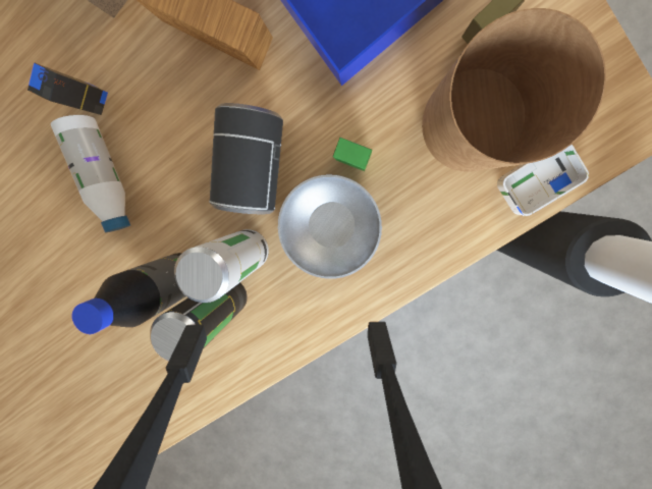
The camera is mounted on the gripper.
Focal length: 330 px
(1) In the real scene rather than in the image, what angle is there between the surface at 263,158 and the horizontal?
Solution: 48°.
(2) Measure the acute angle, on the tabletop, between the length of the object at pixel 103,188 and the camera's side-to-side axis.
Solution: 72°.
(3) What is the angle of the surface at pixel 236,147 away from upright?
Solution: 87°.
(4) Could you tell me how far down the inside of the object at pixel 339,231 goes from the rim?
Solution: 3.1 cm.
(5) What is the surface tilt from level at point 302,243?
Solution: 36°.
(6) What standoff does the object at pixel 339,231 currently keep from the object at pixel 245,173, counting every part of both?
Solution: 0.7 cm.
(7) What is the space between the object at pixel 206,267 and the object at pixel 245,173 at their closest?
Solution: 2.8 cm.
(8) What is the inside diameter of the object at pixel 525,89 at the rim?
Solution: 10.9 cm.
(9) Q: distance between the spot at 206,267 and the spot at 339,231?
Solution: 17.2 cm.
